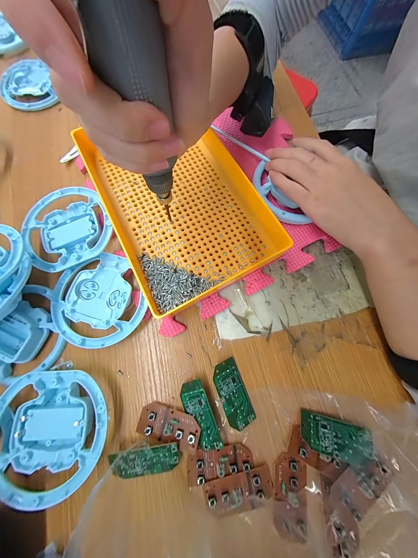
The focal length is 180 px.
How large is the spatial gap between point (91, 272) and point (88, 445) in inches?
6.40

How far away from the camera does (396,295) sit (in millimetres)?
155

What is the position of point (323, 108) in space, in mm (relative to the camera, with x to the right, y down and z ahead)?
(804, -1202, 1292)

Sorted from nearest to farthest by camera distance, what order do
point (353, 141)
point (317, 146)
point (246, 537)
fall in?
point (246, 537) < point (317, 146) < point (353, 141)

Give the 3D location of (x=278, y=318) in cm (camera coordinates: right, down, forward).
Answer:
(7.7, 4.4, 20.2)

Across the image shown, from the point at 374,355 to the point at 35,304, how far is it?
14.82 inches

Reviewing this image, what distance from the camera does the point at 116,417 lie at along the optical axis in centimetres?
18.4

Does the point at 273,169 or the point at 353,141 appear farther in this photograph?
the point at 353,141

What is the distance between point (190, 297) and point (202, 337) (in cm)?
5.2

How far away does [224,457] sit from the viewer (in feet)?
0.554

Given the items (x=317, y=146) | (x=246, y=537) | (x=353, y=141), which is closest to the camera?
(x=246, y=537)

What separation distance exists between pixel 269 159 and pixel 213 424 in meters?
0.297

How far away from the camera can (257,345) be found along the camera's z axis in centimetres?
19.8

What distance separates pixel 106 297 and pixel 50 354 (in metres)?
0.080

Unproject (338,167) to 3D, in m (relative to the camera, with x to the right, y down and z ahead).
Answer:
(0.132, -0.114, 0.187)

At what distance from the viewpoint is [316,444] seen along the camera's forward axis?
0.166 m

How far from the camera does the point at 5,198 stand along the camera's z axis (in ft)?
0.815

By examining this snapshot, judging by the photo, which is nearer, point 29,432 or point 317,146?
point 29,432

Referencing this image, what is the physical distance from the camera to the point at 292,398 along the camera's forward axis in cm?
18.5

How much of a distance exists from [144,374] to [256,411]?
119 millimetres

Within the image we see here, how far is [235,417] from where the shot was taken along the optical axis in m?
0.172

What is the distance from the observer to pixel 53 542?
159 mm

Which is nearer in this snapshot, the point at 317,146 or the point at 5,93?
the point at 317,146
